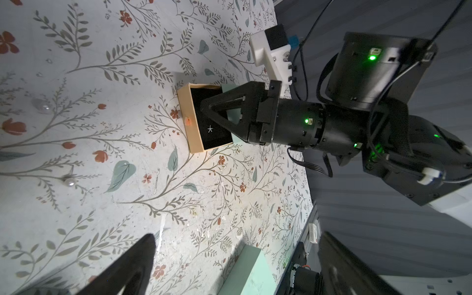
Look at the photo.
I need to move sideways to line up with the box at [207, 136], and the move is 0.040 metres left.
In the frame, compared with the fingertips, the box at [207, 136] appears higher.
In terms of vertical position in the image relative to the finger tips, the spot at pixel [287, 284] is further down.
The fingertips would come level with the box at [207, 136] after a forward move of 0.156 metres.
